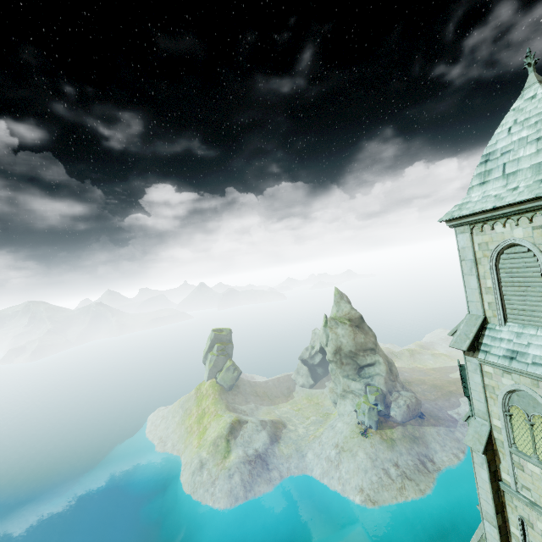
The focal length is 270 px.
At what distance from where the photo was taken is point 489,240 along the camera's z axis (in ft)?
39.9

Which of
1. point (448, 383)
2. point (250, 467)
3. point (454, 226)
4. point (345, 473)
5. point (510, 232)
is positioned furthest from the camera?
point (448, 383)

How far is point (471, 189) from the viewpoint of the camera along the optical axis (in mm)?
13078

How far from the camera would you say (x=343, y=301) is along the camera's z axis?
2776 inches

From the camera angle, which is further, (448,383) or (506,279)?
(448,383)

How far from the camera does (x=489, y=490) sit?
41.6 feet

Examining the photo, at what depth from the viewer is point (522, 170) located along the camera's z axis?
1102 cm

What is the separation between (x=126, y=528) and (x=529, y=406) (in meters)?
75.3

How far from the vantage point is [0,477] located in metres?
78.6

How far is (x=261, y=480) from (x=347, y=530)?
17.1 meters

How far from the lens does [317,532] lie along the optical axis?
146ft

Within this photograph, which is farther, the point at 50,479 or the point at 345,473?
the point at 50,479

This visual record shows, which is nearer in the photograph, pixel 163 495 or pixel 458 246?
pixel 458 246

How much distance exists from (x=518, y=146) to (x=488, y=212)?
2.85 m

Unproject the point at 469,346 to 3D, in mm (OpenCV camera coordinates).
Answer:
(9160, 3496, 12500)

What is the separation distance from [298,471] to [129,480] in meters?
43.3

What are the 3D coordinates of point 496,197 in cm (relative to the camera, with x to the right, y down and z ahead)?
(955, -310, 1147)

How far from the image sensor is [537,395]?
10562mm

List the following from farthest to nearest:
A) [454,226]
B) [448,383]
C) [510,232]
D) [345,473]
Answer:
1. [448,383]
2. [345,473]
3. [454,226]
4. [510,232]

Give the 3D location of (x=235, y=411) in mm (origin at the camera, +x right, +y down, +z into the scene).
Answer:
(-9488, 36947, 71438)

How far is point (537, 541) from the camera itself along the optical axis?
1150 centimetres

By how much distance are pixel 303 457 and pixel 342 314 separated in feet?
107

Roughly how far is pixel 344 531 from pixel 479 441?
46.3 meters
